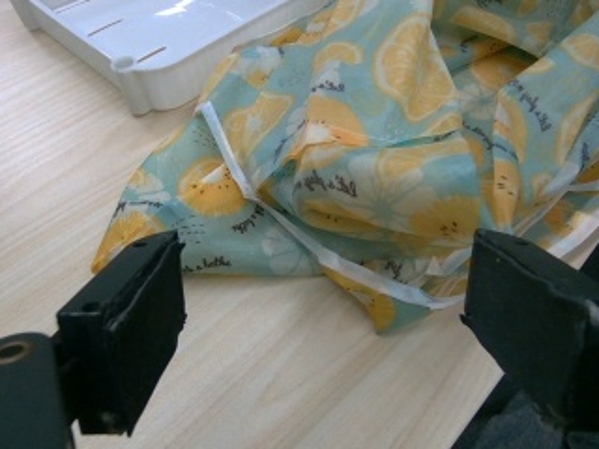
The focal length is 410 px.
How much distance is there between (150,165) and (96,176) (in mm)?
48

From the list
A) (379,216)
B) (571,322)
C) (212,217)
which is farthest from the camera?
(212,217)

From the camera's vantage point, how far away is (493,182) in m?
0.144

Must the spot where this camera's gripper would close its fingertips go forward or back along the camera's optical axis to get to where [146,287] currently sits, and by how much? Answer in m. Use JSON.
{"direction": "back", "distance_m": 0.035}

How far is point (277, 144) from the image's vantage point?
189mm

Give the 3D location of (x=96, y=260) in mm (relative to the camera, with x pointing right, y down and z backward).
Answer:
(-99, 18, -196)

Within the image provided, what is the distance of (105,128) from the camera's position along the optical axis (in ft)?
0.893

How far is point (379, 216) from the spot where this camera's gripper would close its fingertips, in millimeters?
32

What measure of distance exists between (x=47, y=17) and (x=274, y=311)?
284 mm

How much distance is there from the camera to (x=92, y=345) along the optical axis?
0.213 feet

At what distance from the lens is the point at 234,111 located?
0.230 metres

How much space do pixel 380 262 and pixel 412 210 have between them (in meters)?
0.069

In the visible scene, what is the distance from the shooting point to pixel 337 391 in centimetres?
17.6

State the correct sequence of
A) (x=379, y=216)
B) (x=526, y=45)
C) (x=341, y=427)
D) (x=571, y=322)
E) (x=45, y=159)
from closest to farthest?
(x=571, y=322) → (x=379, y=216) → (x=341, y=427) → (x=45, y=159) → (x=526, y=45)

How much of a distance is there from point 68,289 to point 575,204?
0.270m

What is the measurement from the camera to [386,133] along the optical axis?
15.4 centimetres

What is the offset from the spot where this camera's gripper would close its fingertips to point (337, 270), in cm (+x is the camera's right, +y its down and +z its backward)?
(0.9, 1.3, -6.7)

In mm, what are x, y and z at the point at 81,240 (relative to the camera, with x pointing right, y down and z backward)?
(-119, 9, -220)

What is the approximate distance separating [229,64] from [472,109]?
16.7cm

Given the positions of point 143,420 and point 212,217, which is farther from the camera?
point 212,217

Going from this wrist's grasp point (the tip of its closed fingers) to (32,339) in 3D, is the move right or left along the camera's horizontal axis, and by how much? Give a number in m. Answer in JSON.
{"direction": "left", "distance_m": 0.051}

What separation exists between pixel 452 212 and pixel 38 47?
361mm

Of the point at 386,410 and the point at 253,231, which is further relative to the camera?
the point at 253,231

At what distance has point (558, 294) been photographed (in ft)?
0.229

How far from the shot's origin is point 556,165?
19.1cm

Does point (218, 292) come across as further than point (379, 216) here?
Yes

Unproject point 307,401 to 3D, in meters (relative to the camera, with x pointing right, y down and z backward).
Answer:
(0.004, 0.076, -0.173)
